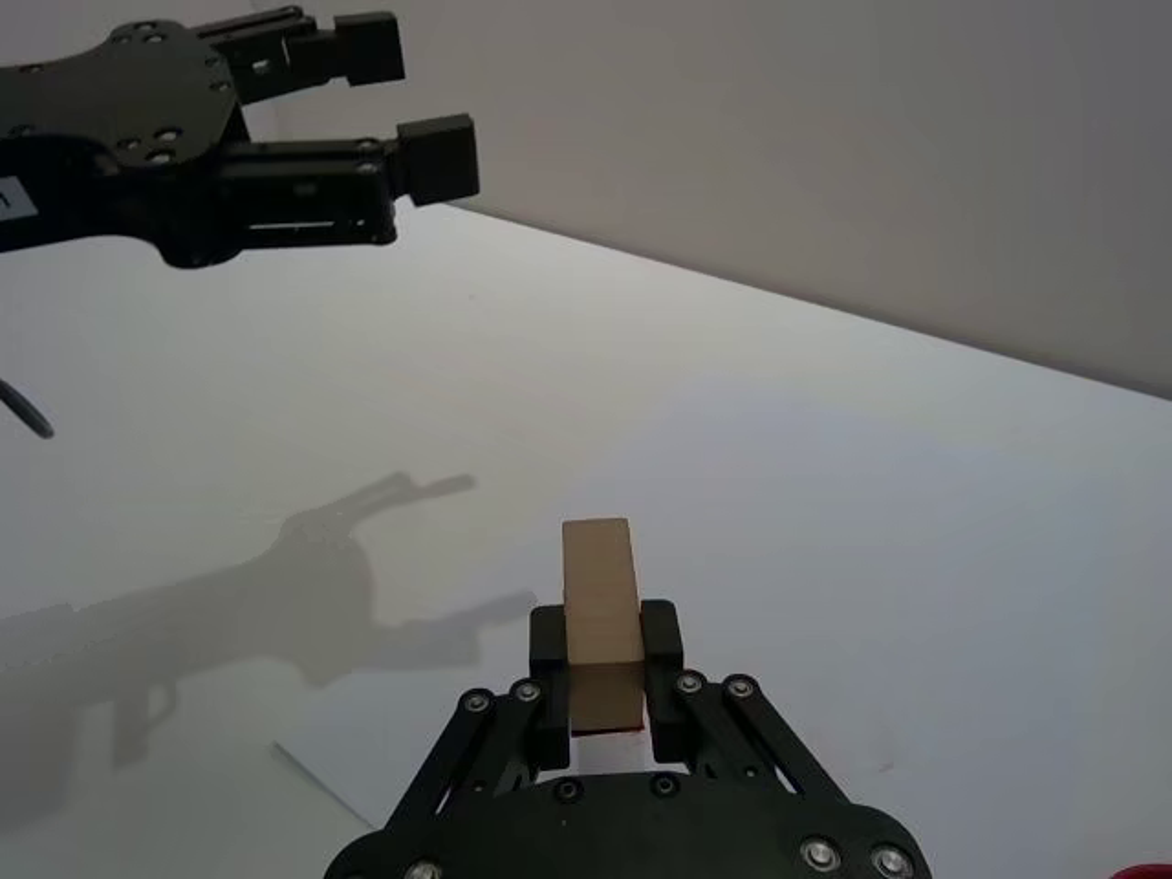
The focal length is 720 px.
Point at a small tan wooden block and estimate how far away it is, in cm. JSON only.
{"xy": [605, 636], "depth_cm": 16.2}
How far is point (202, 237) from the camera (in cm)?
18.0
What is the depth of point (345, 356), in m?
0.43
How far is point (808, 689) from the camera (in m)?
0.24
